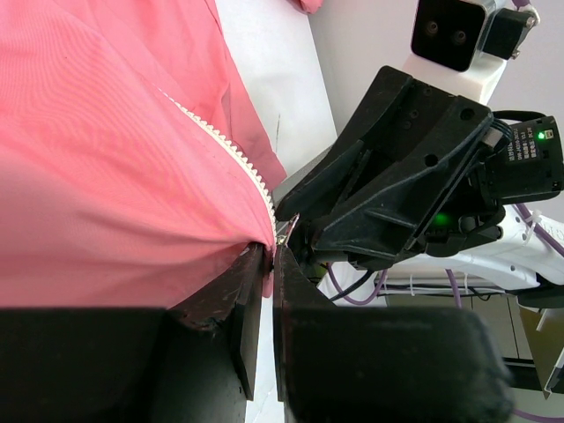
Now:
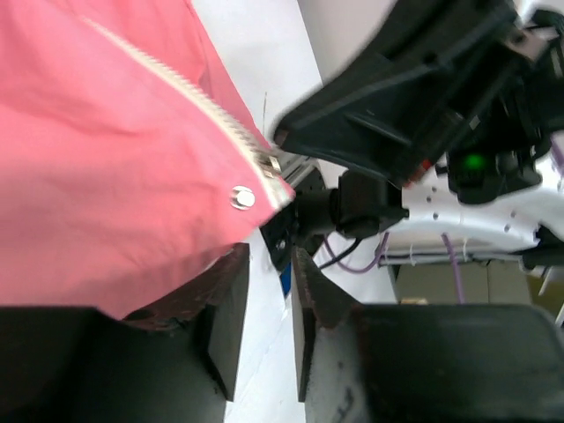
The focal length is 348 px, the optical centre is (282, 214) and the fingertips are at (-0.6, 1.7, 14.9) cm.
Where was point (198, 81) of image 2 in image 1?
[221, 99]
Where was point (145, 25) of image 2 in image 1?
[171, 40]
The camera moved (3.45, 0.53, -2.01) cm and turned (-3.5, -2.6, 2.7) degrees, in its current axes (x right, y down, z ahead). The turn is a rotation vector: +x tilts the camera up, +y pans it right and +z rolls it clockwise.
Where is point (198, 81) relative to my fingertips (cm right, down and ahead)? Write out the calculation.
Match in image 1: (221, 99)
Lens distortion: small
Without the rotation = (221, 99) rotated by (3.5, 2.6, -2.7) degrees = (230, 79)
Parallax in x = 230 − 198 = 32 px
Pixels from centre = 230 − 282 = -52 px
Depth = (focal length × move right − pixels from centre × move ahead) / parallax = (348 × 3.45 − (-52) × (-2.01)) / 32 = (1200.6 − 104.52) / 32 = 1096.08 / 32 = 34.3 cm
Right of the camera ≈ -8.3 cm
Down from the camera ≈ -13.3 cm
From the fingertips = (right, down, depth) − fingertips = (-8.3, -13.3, 34.3) − (-0.6, 1.7, 14.9) = (-7.7, -15.0, 19.4) cm
Between the fingers? no
